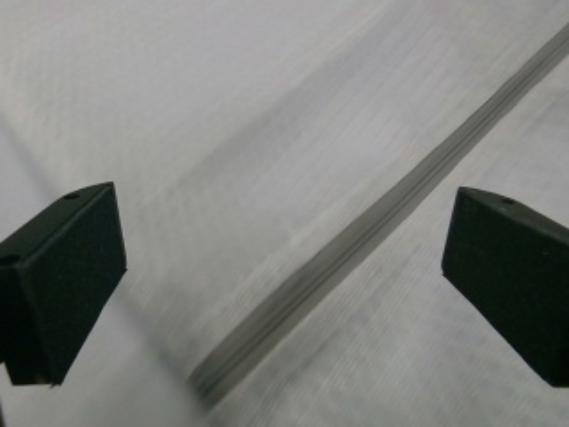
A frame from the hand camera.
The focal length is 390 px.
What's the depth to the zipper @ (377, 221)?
6.1 inches
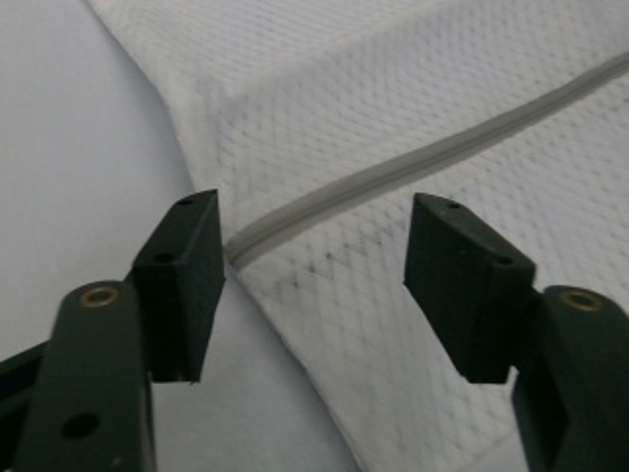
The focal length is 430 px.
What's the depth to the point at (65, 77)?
7.3 inches
